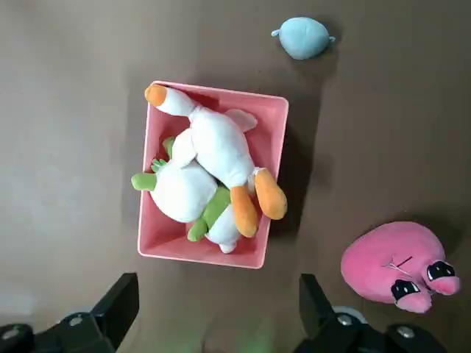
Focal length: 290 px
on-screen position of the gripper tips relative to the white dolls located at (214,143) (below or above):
below
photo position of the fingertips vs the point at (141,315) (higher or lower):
higher
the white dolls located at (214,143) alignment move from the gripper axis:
30 millimetres to the left and 74 millimetres up
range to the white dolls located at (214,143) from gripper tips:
352 millimetres
